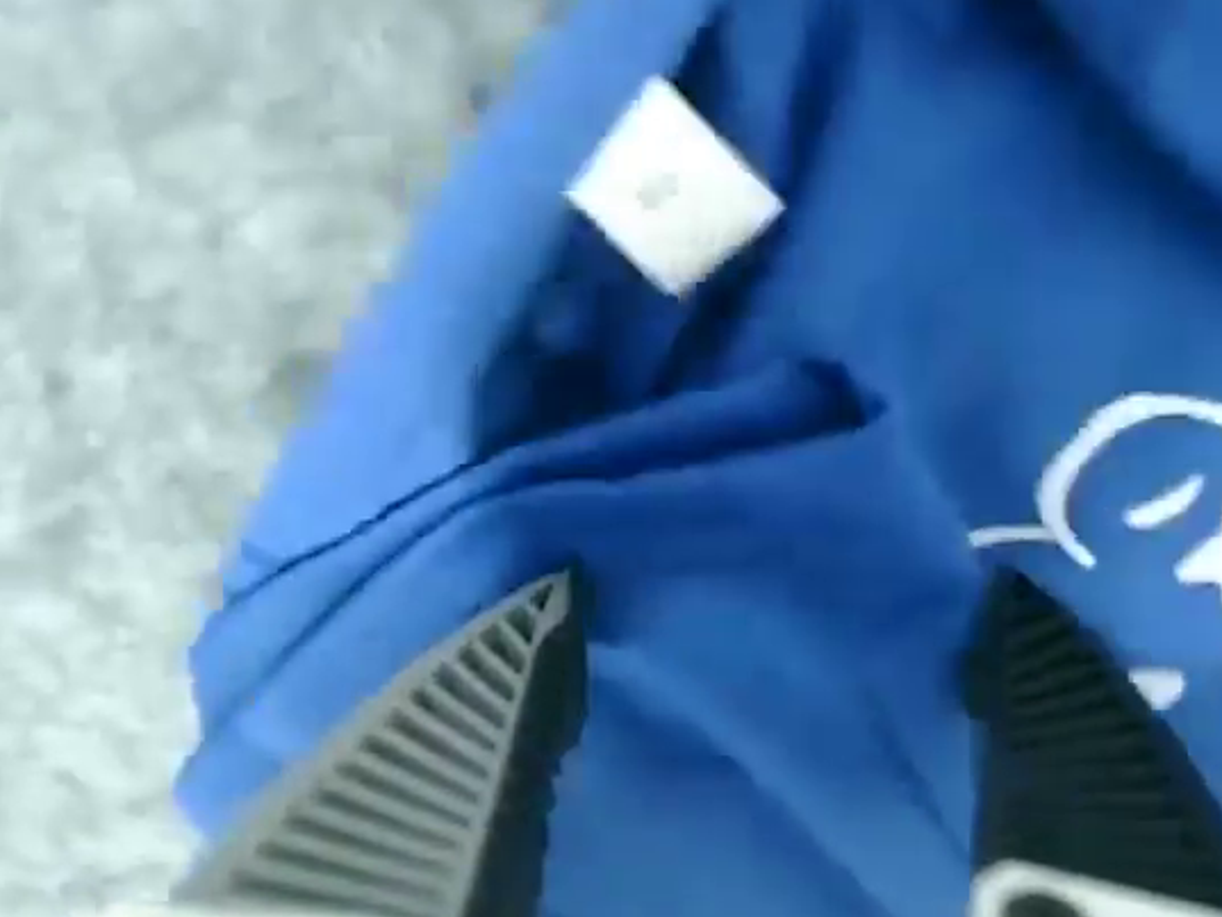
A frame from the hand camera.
Operator: The small white tag less wide than 0.0095 m? Return a boolean.
Robot: False
Operator: How far away does the small white tag sit from the point where this was shot?
Robot: 0.117 m.
Operator: What's the camera's distance to the blue shirt?
Robot: 0.120 m.
